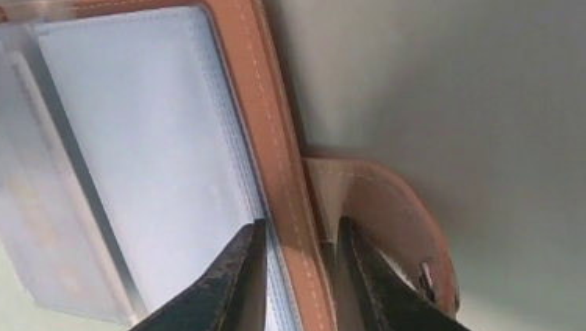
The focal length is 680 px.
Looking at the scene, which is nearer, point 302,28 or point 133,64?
point 302,28

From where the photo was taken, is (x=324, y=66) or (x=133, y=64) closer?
(x=324, y=66)

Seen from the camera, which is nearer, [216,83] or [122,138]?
[216,83]

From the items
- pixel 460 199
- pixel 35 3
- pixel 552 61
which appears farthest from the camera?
pixel 35 3

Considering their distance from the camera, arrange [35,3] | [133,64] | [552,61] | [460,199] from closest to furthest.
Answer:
1. [552,61]
2. [460,199]
3. [133,64]
4. [35,3]

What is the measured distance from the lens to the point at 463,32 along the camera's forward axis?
0.363 ft

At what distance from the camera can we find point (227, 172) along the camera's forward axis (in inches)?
6.03

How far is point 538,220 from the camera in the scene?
118mm

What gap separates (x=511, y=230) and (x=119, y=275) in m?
0.122

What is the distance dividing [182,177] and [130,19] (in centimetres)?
3.9

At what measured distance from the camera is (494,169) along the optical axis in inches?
4.69

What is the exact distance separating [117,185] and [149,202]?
1.1cm

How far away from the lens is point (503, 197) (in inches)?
4.75

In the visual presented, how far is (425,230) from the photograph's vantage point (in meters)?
0.131

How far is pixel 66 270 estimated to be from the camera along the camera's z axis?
0.219m

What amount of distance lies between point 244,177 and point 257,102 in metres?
0.019

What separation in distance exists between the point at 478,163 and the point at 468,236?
17 mm

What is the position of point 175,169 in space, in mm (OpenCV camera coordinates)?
(-28, 1, 164)

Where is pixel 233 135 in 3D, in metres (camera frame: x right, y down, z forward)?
(-0.013, -0.007, 0.146)

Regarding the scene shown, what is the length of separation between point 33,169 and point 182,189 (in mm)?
61

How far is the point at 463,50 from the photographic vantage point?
112 mm

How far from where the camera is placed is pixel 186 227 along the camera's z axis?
0.172 metres

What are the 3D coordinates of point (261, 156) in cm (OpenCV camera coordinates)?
(-0.7, -0.2, 14.5)
